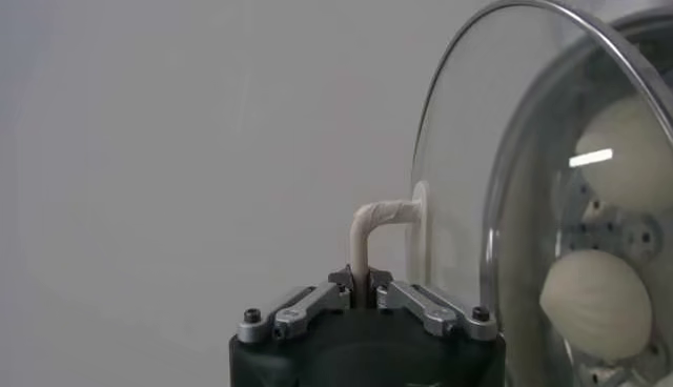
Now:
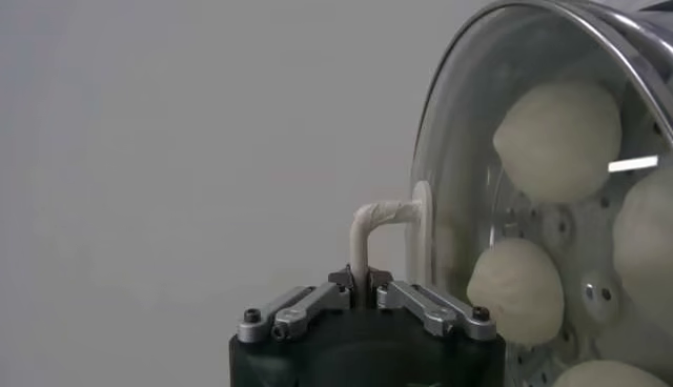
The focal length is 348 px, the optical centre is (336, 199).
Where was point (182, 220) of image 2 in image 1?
[243, 226]
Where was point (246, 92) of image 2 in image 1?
[307, 110]
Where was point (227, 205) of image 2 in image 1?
[286, 214]
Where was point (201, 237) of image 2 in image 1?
[260, 243]
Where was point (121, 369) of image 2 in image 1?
[178, 366]
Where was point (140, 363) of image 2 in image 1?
[196, 362]
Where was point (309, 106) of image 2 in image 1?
[366, 125]
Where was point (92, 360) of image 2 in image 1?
[152, 355]
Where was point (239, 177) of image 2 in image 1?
[298, 188]
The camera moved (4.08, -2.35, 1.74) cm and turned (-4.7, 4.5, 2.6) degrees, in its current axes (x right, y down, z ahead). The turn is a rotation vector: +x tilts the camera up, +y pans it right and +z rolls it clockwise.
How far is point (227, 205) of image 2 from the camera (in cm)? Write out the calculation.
Same point in image 1: (286, 214)
Lens distortion: small
With the camera's turn undone = (286, 214) rotated by (4.7, -4.5, -2.6) degrees = (258, 188)
Shift in x = 258 - 227 = 31 px
Pixels from centre = 258 - 336 = -78 px
Depth = (focal length * move right - pixels from centre * move ahead) / shift = (348 * 4.08 - (-78) * 1.74) / 31 = (1419.84 - (-135.72)) / 31 = 1555.56 / 31 = 50.2 cm
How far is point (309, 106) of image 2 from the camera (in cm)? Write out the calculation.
Same point in image 1: (366, 125)
Lens distortion: small
With the camera's turn undone = (366, 125) rotated by (4.7, -4.5, -2.6) degrees = (335, 94)
Shift in x = 335 - 309 = 26 px
Pixels from centre = 335 - 336 = -1 px
Depth = (focal length * move right - pixels from centre * move ahead) / shift = (348 * 4.08 - (-1) * 1.74) / 26 = (1419.84 - (-1.74)) / 26 = 1421.58 / 26 = 54.7 cm
